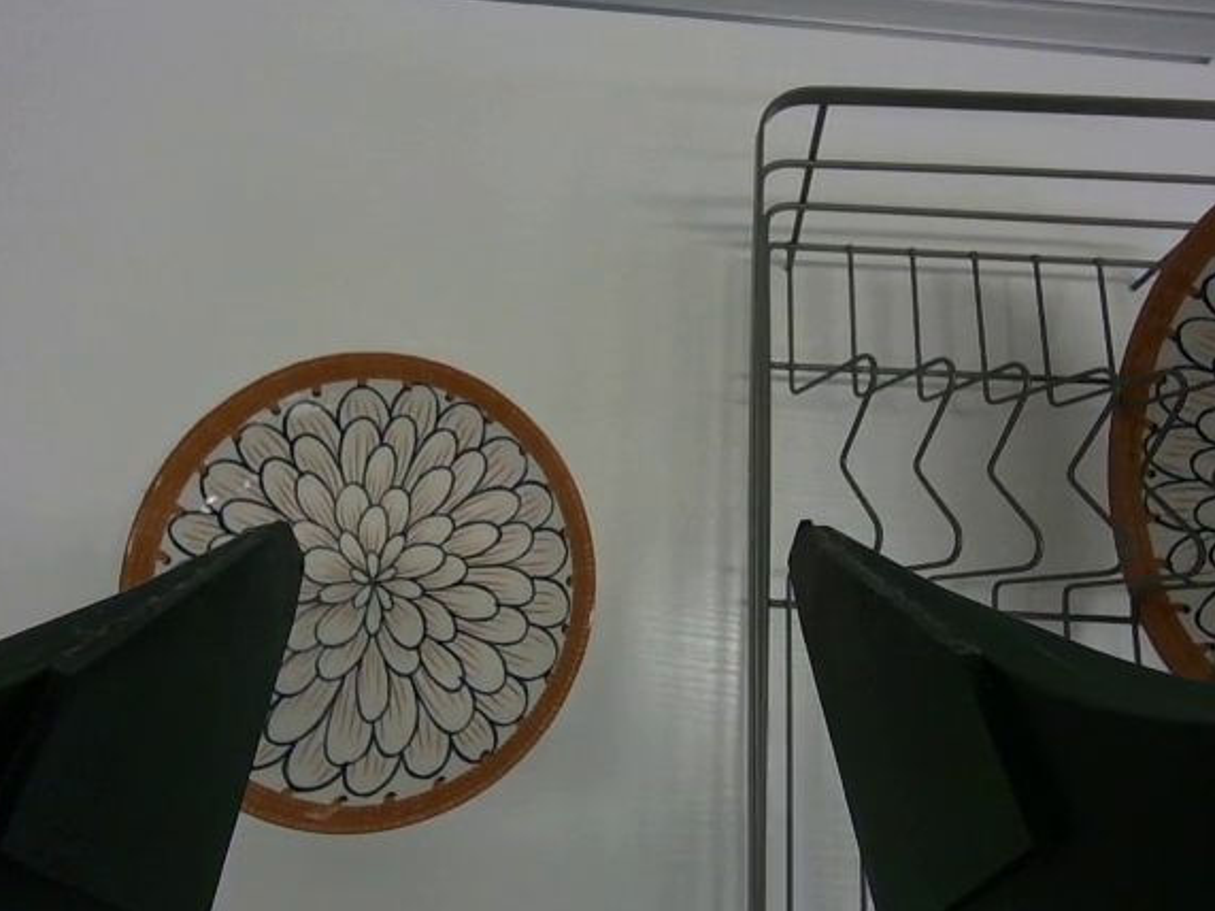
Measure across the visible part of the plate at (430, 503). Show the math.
Actual span ≈ 20.5 cm
Opposite edges: (264, 379), (487, 786)
Span in pixels = √((487 − 264)² + (786 − 379)²) = 464 px
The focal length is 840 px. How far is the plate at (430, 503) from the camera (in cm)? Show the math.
Distance = focal length × actual span / span in pixels = 840 × 20.5 / 464 = 37.1 cm
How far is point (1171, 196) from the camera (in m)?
0.432
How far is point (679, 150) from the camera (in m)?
0.443
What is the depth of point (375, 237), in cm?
43.3
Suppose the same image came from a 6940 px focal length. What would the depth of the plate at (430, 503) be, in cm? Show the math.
Distance = focal length × actual span / span in pixels = 6940 × 20.5 / 464 = 306.6 cm
